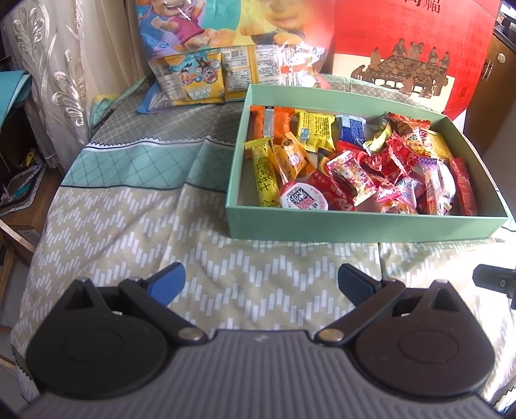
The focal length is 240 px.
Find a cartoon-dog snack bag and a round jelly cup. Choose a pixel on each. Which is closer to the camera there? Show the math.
Cartoon-dog snack bag: pixel (232, 48), depth ~ 33.7 cm
Round jelly cup: pixel (302, 197), depth ~ 24.4 cm
Compare the depths: 24.4 < 33.7
Answer: round jelly cup
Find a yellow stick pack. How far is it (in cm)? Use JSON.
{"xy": [264, 180], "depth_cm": 26.3}
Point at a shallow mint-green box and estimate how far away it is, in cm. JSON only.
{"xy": [355, 229], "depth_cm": 22.3}
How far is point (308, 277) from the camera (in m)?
0.223
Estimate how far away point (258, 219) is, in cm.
21.5
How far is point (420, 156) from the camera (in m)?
0.286
